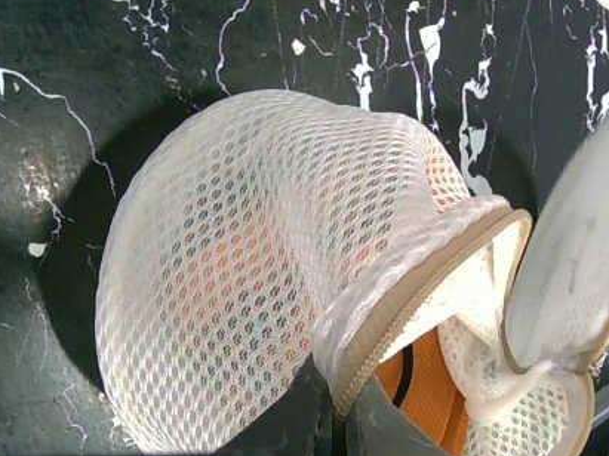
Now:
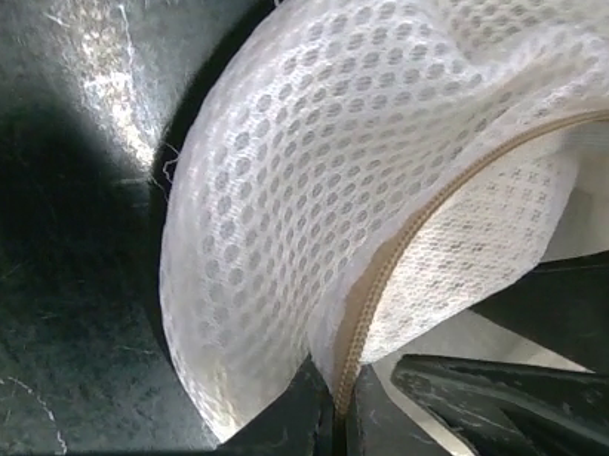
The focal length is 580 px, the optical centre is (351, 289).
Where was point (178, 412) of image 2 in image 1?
out of view
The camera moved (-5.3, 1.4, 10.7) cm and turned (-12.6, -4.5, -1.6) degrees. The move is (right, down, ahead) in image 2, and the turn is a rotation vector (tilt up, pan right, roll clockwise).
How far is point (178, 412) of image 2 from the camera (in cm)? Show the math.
Match in image 1: out of view, so can't triangulate
Depth: about 15.4 cm
